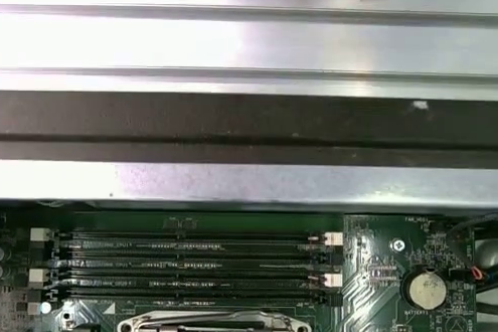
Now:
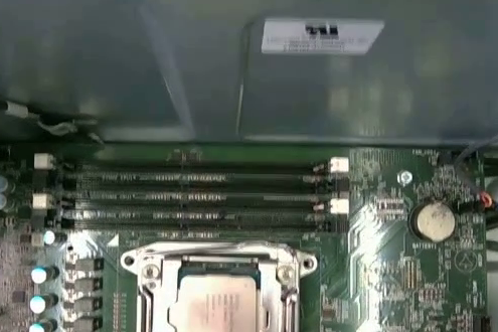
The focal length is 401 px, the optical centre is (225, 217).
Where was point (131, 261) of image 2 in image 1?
[127, 329]
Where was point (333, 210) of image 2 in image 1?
[327, 283]
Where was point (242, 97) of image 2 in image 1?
hidden
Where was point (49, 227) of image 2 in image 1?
[46, 300]
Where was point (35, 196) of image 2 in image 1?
[32, 269]
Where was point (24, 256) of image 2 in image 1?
[20, 324]
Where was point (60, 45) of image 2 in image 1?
hidden
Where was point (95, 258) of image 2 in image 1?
[91, 325]
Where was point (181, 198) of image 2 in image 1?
[177, 266]
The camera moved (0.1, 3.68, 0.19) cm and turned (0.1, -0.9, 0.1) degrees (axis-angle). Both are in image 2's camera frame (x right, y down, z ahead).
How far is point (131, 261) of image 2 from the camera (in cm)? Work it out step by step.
In image 1: (127, 329)
Lens distortion: small
Without the rotation = (127, 329) rotated by (-0.1, 0.9, -0.1) degrees = (134, 330)
Disparity in y = 330 - 261 = 69 px
Pixels from centre = 330 - 217 = 113 px
Depth = (focal length * move down - pixels from centre * move ahead) / disparity = (401 * 3.68 - 113 * 0.19) / 69 = (1475.68 - 21.47) / 69 = 1454.21 / 69 = 21.1 cm
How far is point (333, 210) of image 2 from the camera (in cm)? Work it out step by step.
In image 1: (327, 283)
Lens distortion: small
Without the rotation = (327, 283) rotated by (-0.1, 0.9, -0.1) degrees = (334, 284)
Disparity in y = 284 - 210 = 74 px
Pixels from centre = 284 - 217 = 67 px
Depth = (focal length * move down - pixels from centre * move ahead) / disparity = (401 * 3.68 - 67 * 0.19) / 74 = (1475.68 - 12.73) / 74 = 1462.95 / 74 = 19.8 cm
